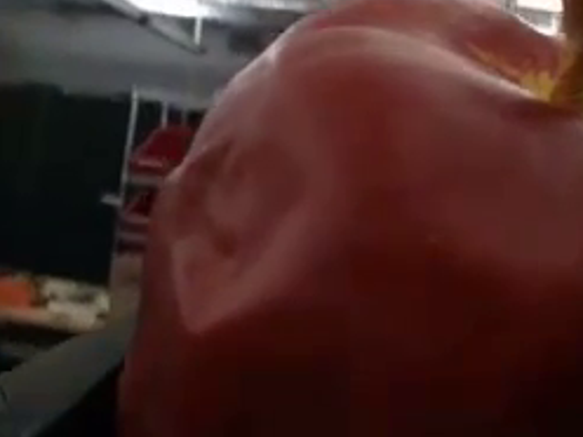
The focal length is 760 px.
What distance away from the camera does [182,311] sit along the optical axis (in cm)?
6.9

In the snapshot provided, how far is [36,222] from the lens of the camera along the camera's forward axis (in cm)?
446.4

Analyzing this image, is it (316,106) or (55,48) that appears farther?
(55,48)

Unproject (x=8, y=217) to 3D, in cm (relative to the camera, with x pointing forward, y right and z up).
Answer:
(448.0, -155.7, 1.0)

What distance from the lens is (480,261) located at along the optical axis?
0.059 m

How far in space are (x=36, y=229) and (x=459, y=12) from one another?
15.066 ft

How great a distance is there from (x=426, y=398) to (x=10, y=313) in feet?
10.056

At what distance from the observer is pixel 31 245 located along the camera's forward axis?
4.417m

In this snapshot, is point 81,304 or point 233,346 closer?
point 233,346

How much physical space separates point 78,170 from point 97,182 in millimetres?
131

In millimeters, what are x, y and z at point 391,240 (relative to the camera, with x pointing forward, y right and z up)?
(61, 8, -2)

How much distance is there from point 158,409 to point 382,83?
35 mm

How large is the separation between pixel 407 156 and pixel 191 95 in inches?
189.45

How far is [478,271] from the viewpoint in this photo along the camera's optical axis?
0.059 m

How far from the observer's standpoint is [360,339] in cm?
6.1

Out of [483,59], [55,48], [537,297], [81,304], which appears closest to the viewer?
[537,297]

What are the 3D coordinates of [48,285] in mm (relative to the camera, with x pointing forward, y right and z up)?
(3342, -999, -277)

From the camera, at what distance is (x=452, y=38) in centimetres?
8.1

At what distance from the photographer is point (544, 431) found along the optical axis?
0.194 feet

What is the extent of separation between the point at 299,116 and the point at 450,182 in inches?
0.58

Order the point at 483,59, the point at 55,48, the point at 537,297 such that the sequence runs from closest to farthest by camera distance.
the point at 537,297
the point at 483,59
the point at 55,48

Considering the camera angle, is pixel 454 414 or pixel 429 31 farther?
pixel 429 31

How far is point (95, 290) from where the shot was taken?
3304mm
